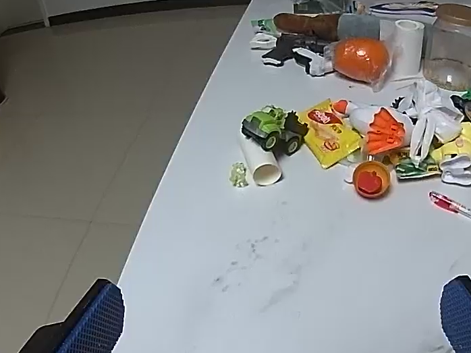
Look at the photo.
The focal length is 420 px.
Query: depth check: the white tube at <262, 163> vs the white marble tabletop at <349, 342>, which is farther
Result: white tube
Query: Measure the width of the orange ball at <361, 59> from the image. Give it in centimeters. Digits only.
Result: 11
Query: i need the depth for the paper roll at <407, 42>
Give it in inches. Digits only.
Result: 29
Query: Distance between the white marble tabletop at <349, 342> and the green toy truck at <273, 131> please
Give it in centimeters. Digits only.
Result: 29
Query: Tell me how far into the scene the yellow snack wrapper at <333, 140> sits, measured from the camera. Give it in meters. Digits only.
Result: 0.60
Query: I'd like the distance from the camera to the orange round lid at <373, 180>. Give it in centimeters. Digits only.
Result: 53
